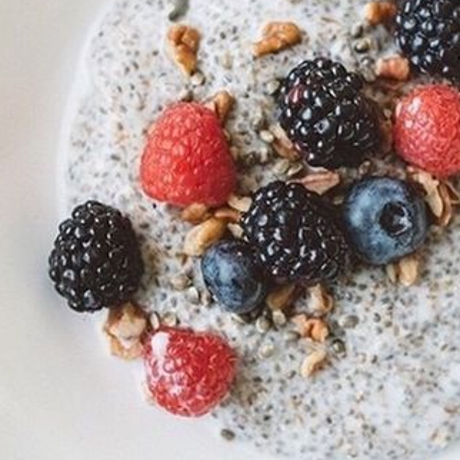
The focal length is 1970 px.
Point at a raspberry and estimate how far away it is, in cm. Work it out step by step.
Location: (187, 157)
Endpoints: (180, 103), (193, 202)
Size in pixels = √((193 - 180)² + (202 - 103)²) = 100 px
Physical size ≈ 1.9 cm
Distance from the camera = focal length · physical size / size in pixels = 1970 · 1.9 / 100 = 37.4 cm
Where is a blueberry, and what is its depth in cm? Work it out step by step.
Location: (385, 219)
Endpoints: (367, 179), (399, 257)
Size in pixels = √((399 - 367)² + (257 - 179)²) = 84 px
Physical size ≈ 1.7 cm
Distance from the camera = focal length · physical size / size in pixels = 1970 · 1.7 / 84 = 39.9 cm
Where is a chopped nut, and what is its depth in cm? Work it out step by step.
Location: (437, 196)
Endpoints: (415, 169), (452, 217)
Size in pixels = √((452 - 415)² + (217 - 169)²) = 61 px
Physical size ≈ 1.2 cm
Distance from the camera = focal length · physical size / size in pixels = 1970 · 1.2 / 61 = 38.8 cm
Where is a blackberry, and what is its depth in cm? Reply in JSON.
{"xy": [443, 20], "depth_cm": 38.2}
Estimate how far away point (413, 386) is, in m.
0.402
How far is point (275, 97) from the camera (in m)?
0.394
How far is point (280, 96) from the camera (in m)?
0.392
